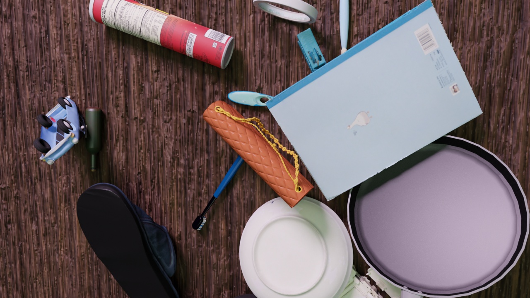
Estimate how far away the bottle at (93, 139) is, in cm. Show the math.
Opposite edges: (93, 107), (93, 171)
Actual size ~ 10.5 cm
Size in pixels = 171 - 107 = 64 px
Focal length ~ 380 px
Depth = focal length * actual size / size in pixels = 380 * 10.5 / 64 = 62.3 cm
